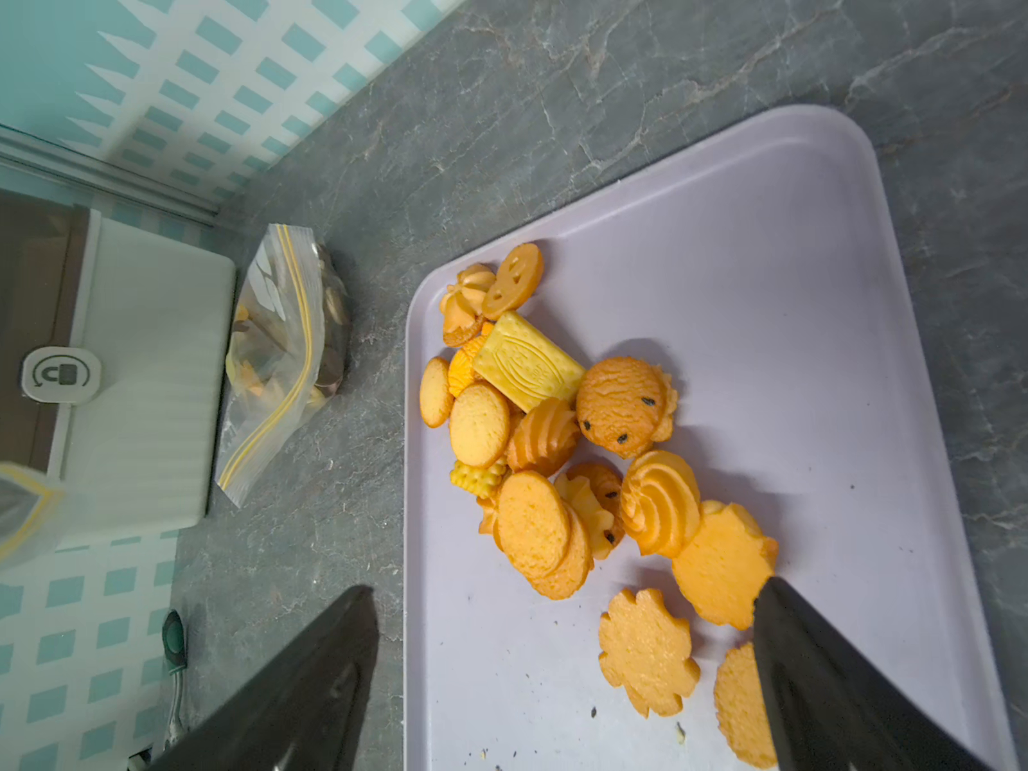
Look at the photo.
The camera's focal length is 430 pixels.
Which horizontal direction in the frame leads the bag at pixel (293, 325) to the tray at pixel (725, 268)?
[A] right [B] left
Answer: A
If the gripper picked up the tray at pixel (725, 268), would it bring it closer to the camera or farther from the camera to place it at the bag at pixel (293, 325)?
[A] farther [B] closer
Answer: A
